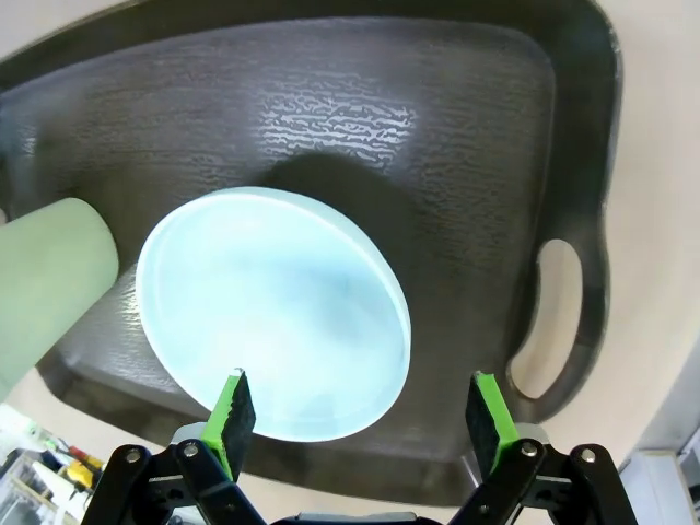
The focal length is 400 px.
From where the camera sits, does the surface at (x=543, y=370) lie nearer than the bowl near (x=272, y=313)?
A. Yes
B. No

B. No

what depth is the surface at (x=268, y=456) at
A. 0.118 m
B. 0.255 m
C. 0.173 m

B. 0.255 m

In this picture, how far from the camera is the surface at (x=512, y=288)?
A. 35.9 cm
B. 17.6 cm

B. 17.6 cm

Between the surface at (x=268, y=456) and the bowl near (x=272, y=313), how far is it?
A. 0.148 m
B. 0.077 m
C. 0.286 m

A. 0.148 m

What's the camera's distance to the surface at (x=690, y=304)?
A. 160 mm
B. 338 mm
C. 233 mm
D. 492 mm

A. 160 mm

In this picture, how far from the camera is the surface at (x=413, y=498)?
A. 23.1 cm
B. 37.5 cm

A. 23.1 cm

